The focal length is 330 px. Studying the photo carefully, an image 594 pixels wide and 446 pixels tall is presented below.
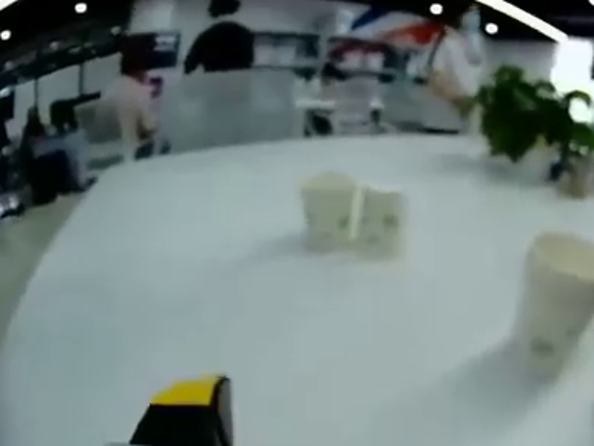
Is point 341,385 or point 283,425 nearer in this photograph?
point 283,425

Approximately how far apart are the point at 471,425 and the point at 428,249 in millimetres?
258

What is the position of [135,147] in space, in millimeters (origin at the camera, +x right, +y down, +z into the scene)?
(-1089, -475, 1918)

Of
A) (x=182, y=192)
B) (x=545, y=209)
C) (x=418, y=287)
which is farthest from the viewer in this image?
(x=182, y=192)

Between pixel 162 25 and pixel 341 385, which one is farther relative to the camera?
pixel 162 25

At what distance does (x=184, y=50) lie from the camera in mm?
4258

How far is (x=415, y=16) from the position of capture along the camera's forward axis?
493.4cm

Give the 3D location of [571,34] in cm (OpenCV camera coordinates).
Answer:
(435.9, -350.1, 351.1)

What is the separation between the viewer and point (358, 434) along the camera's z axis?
17.9 cm

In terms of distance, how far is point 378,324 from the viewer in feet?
0.903

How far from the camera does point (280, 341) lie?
26.7cm

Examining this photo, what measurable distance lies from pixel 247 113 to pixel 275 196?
1.989 feet

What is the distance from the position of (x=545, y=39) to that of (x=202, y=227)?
6.531m

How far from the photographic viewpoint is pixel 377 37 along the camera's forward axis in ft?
16.278

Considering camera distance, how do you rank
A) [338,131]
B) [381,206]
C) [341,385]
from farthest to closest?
[338,131], [381,206], [341,385]

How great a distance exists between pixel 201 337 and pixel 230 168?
0.581 metres

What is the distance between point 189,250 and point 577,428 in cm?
45.6

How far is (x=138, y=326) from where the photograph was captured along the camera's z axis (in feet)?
0.955

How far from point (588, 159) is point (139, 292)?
911 mm

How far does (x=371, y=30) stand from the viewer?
16.067 feet

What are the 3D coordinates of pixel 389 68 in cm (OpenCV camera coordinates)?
(136.0, -255.7, 484.1)

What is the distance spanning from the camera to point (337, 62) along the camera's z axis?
493.6 cm

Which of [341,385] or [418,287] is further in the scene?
[418,287]
